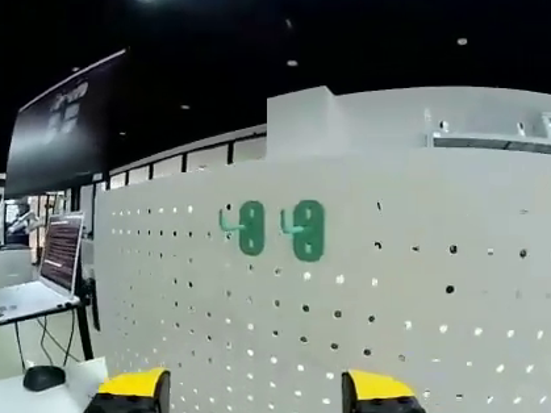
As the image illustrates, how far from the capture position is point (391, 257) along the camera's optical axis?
171 millimetres

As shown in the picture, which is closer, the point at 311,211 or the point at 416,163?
the point at 416,163

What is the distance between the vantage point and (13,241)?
9.754ft

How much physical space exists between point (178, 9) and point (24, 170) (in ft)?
6.504

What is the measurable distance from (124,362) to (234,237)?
0.318m

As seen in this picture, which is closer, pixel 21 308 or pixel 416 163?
pixel 416 163

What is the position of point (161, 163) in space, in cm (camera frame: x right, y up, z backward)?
(-203.9, 81.7, -470.3)

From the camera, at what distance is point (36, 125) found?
24.20 inches

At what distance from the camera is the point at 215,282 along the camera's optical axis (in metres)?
0.248

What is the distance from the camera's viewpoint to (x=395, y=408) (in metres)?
0.067

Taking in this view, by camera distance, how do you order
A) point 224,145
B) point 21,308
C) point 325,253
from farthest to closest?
1. point 224,145
2. point 21,308
3. point 325,253

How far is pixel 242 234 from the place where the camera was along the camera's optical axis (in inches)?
9.24

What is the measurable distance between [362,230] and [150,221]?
9.57 inches

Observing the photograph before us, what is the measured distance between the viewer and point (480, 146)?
1.789 m

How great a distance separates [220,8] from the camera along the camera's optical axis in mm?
1875

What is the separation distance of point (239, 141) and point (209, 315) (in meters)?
3.860

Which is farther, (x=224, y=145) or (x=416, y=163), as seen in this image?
(x=224, y=145)

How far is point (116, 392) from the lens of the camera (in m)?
0.062

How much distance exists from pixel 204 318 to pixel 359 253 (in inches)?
6.54

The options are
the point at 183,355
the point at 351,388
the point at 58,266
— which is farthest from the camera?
the point at 58,266

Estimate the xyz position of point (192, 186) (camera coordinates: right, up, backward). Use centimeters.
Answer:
(-8.3, 2.2, -27.2)

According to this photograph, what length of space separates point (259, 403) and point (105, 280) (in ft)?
1.040

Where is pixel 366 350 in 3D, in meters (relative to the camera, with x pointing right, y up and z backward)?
(0.068, -0.101, -0.173)
